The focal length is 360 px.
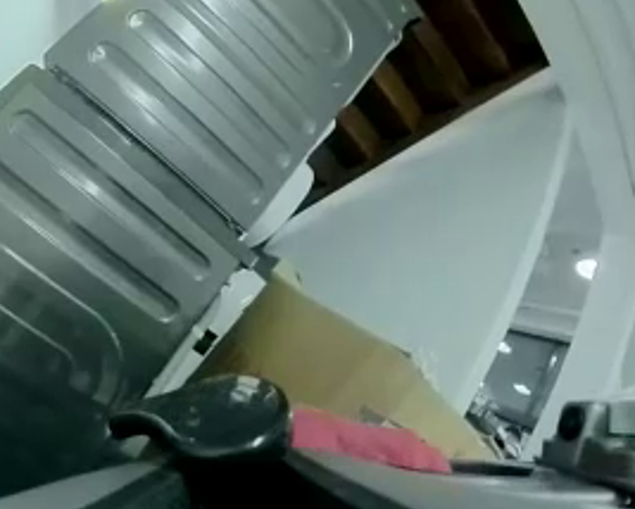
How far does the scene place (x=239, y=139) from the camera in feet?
2.094

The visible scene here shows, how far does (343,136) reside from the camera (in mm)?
2001

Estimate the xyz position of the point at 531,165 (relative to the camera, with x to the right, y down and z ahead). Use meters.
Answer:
(0.917, -0.380, 1.475)

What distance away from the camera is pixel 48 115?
17.41 inches

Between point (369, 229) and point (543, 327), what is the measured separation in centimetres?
320.1

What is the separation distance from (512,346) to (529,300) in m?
0.708

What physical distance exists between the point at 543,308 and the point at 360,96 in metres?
3.375

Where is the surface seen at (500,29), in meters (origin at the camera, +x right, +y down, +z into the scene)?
(0.925, -1.080, 1.587)

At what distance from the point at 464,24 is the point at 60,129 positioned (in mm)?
1783

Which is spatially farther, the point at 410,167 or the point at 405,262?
the point at 410,167

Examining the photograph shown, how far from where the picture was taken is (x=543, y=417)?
1.541 m

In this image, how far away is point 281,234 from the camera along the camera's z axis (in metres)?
2.639

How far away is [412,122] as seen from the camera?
1.909 metres

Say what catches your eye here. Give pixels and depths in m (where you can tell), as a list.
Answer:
- cloth (362, 438): 0.147 m
- black pump soap dispenser (234, 505)

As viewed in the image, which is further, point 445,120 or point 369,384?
point 445,120

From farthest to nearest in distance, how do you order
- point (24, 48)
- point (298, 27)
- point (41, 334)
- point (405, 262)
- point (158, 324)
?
point (24, 48) > point (405, 262) > point (298, 27) > point (158, 324) > point (41, 334)

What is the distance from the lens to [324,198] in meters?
2.257

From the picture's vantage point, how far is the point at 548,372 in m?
3.846
